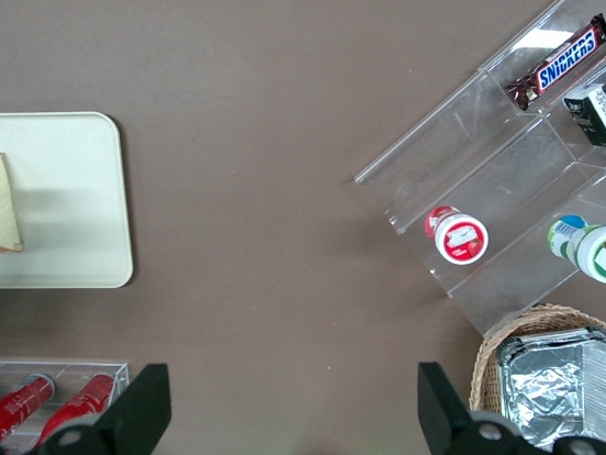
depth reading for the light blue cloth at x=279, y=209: no light blue cloth in this image
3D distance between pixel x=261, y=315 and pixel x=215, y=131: 27.4 cm
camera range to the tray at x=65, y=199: 63.3 cm
